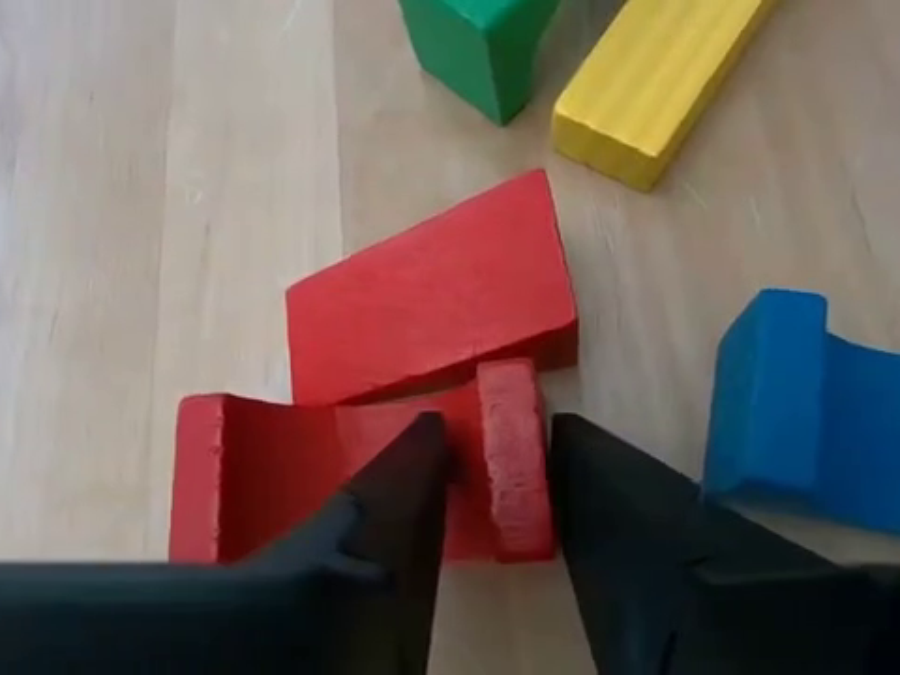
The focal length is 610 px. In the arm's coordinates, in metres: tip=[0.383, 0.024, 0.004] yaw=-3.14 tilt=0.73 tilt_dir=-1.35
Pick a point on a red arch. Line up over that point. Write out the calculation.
Red arch: at (510, 460)
Spot straight below the gripper: (501, 449)
Gap right in the image ≈ 0.004 m
Gap up in the image ≈ -0.005 m
Image right, in the arm's axes = (cos(yaw), sin(yaw)) = (cos(-3.14), sin(-3.14)) = (-1.000, -0.002)
Image up, in the arm's axes = (-sin(yaw), cos(yaw)) = (0.002, -1.000)
Move = gap right × image right + gap up × image up = 0.004 × (-1.000, -0.002) + (-0.005) × (0.002, -1.000) = (-0.004, 0.005) m
Goal = tip + move = (0.383, 0.024) + (-0.004, 0.005) = (0.379, 0.029) m
Distance to move = √((-0.004)² + 0.005²) = 0.006 m
Lined up before moving (within 0.02 m)? 0.006 < 0.02, so yes
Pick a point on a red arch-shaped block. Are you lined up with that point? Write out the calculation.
Red arch-shaped block: at (263, 477)
Spot straight below the gripper: (501, 449)
Gap right in the image ≈ -0.039 m
Gap up in the image ≈ -0.006 m
Image right, in the arm's axes = (cos(yaw), sin(yaw)) = (cos(-3.14), sin(-3.14)) = (-1.000, -0.002)
Image up, in the arm's axes = (-sin(yaw), cos(yaw)) = (0.002, -1.000)
Move = gap right × image right + gap up × image up = -0.039 × (-1.000, -0.002) + (-0.006) × (0.002, -1.000) = (0.039, 0.006) m
Goal = tip + move = (0.383, 0.024) + (0.039, 0.006) = (0.422, 0.030) m
Distance to move = √(0.039² + 0.006²) = 0.039 m
Lined up (within 0.02 m)? 0.039 ≥ 0.02, so no
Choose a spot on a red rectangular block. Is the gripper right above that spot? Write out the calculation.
Red rectangular block: at (432, 291)
Spot straight below the gripper: (501, 449)
Gap right in the image ≈ -0.010 m
Gap up in the image ≈ 0.027 m
Image right, in the arm's axes = (cos(yaw), sin(yaw)) = (cos(-3.14), sin(-3.14)) = (-1.000, -0.002)
Image up, in the arm's axes = (-sin(yaw), cos(yaw)) = (0.002, -1.000)
Move = gap right × image right + gap up × image up = -0.010 × (-1.000, -0.002) + 0.027 × (0.002, -1.000) = (0.010, -0.027) m
Goal = tip + move = (0.383, 0.024) + (0.010, -0.027) = (0.393, -0.003) m
Distance to move = √(0.010² + (-0.027)²) = 0.029 m
Lined up (within 0.02 m)? 0.029 ≥ 0.02, so no
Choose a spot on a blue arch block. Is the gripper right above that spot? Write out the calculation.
Blue arch block: at (855, 422)
Spot straight below the gripper: (501, 449)
Gap right in the image ≈ 0.057 m
Gap up in the image ≈ 0.001 m
Image right, in the arm's axes = (cos(yaw), sin(yaw)) = (cos(-3.14), sin(-3.14)) = (-1.000, -0.002)
Image up, in the arm's axes = (-sin(yaw), cos(yaw)) = (0.002, -1.000)
Move = gap right × image right + gap up × image up = 0.057 × (-1.000, -0.002) + 0.001 × (0.002, -1.000) = (-0.057, -0.001) m
Goal = tip + move = (0.383, 0.024) + (-0.057, -0.001) = (0.326, 0.023) m
Distance to move = √((-0.057)² + (-0.001)²) = 0.057 m
Lined up (within 0.02 m)? 0.057 ≥ 0.02, so no
